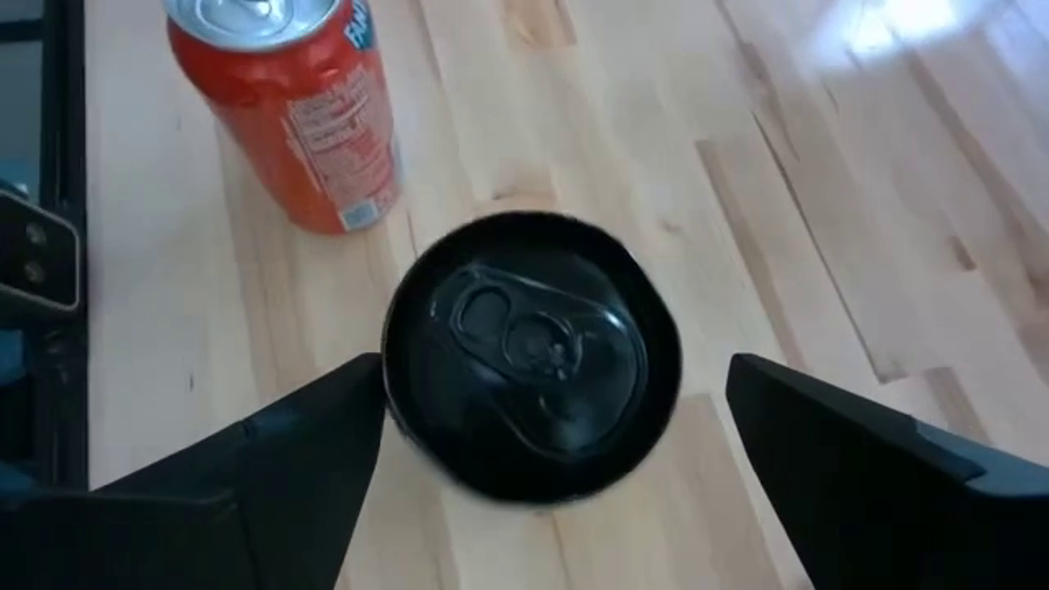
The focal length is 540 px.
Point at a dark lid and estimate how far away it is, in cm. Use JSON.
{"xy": [533, 346], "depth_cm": 9.7}
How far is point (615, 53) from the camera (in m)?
0.322
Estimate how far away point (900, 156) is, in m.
0.313
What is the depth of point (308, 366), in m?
0.244
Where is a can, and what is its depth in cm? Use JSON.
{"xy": [279, 56], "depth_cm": 16.0}
